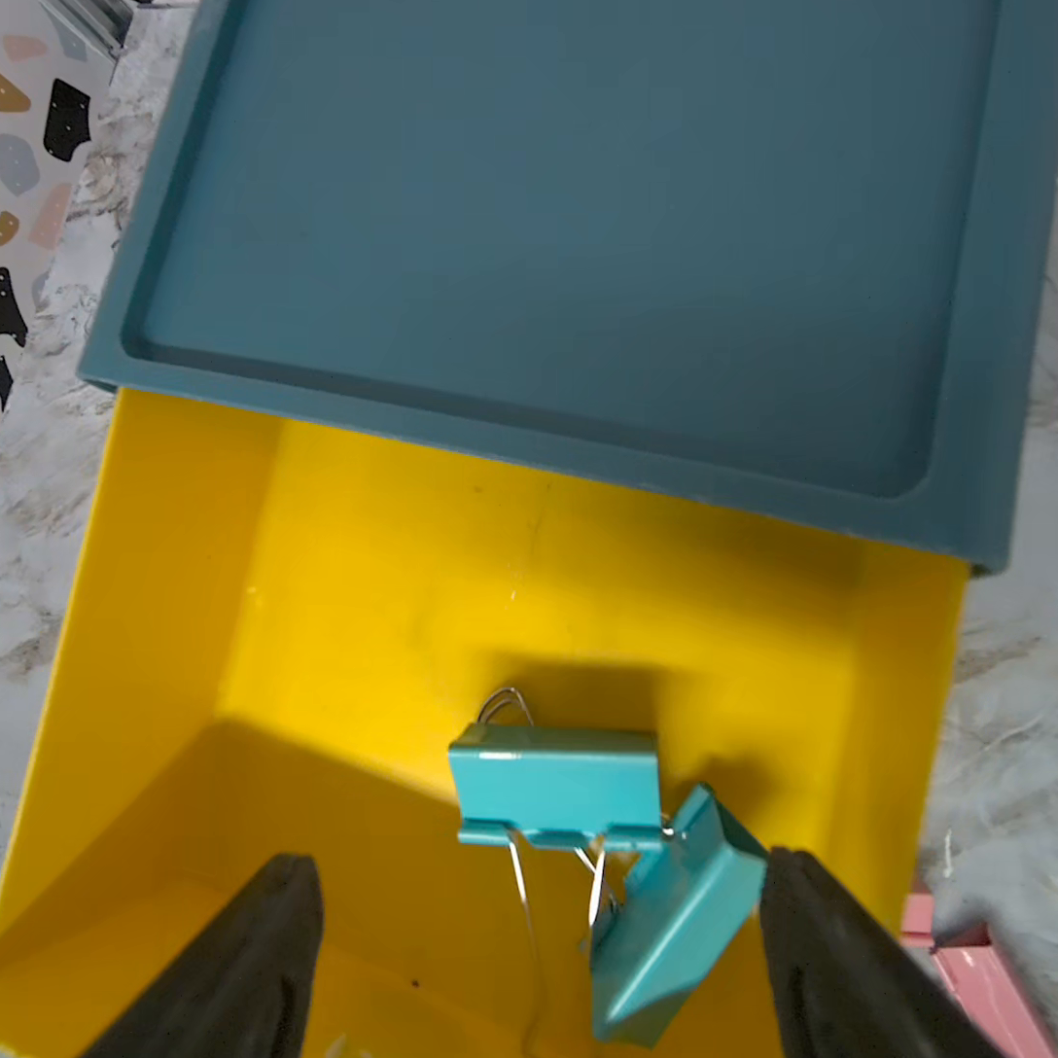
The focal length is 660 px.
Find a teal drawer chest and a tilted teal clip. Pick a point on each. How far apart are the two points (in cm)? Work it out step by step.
Teal drawer chest: at (563, 185), depth ~ 12.6 cm
Tilted teal clip: at (675, 925), depth ~ 14.1 cm
Offset across the image ~ 14.4 cm
Depth offset = 14.1 - 12.6 = 1.5 cm
Distance = sqrt(offset across the image**2 + depth offset**2) = sqrt(14.4**2 + 1.5**2) = 14.5 cm
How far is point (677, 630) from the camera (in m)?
0.171
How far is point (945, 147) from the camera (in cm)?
10.9
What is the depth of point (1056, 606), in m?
0.284
